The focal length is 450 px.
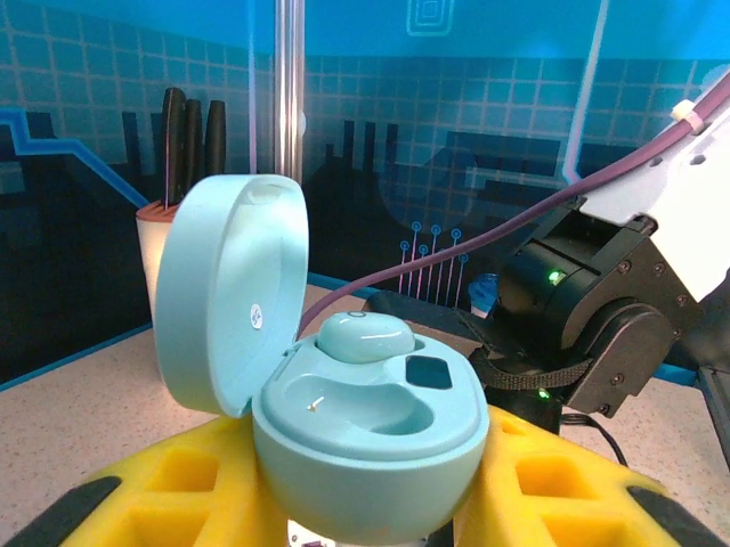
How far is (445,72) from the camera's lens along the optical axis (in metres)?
0.70

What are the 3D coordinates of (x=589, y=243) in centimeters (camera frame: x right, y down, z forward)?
(11.2, -1.5, 22.0)

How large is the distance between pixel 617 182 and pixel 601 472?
20.4 centimetres

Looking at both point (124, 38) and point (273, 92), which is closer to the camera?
point (124, 38)

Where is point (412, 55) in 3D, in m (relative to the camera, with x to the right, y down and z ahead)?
(0.076, -0.351, 0.712)

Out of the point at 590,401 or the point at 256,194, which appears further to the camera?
the point at 590,401

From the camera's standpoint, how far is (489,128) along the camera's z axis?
68.7 centimetres

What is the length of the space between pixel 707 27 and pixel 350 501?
0.72m

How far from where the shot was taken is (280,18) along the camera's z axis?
2.514 ft

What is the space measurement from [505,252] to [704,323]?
288 mm

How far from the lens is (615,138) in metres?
0.61

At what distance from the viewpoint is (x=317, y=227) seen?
2.930ft

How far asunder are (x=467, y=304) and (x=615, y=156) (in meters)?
0.32

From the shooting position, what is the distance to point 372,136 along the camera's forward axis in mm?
784

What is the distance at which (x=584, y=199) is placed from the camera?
0.24 m

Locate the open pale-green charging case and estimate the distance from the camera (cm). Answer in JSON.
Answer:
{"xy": [365, 439], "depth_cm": 5.9}

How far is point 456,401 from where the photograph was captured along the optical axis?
71 millimetres

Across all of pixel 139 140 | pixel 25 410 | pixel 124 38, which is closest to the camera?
pixel 25 410
